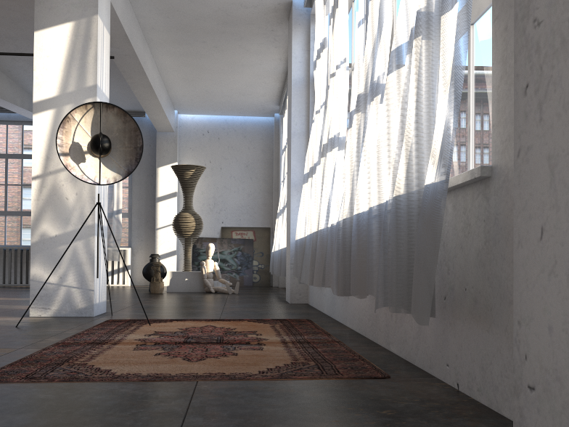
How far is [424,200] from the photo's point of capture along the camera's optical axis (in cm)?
246

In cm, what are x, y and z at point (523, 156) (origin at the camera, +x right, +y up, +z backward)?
(65, 15, -174)

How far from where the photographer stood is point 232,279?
48.3 feet

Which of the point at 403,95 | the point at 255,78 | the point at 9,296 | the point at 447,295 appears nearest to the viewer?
the point at 447,295

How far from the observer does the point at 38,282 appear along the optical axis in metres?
6.09

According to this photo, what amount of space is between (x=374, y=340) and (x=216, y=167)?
11.4m

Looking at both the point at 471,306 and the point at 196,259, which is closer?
the point at 471,306

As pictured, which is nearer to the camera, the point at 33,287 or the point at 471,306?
the point at 471,306

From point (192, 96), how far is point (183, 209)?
2784 mm

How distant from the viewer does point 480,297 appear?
2.35 metres

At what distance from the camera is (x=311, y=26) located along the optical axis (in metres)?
8.53

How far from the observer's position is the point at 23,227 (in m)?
14.8

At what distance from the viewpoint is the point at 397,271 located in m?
2.64

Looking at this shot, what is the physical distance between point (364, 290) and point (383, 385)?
102 centimetres

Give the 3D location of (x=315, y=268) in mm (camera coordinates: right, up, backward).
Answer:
(265, -471, -5496)

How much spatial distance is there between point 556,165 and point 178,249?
13.9 m

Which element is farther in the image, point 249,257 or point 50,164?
point 249,257

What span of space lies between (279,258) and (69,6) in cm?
577

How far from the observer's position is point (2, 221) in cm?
1478

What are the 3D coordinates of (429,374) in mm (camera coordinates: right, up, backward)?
(673, -746, -2926)

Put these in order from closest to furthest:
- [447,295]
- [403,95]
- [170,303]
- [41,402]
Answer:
[41,402], [447,295], [403,95], [170,303]

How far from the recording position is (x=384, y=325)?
3.90 meters

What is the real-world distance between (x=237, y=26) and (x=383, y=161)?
690 centimetres
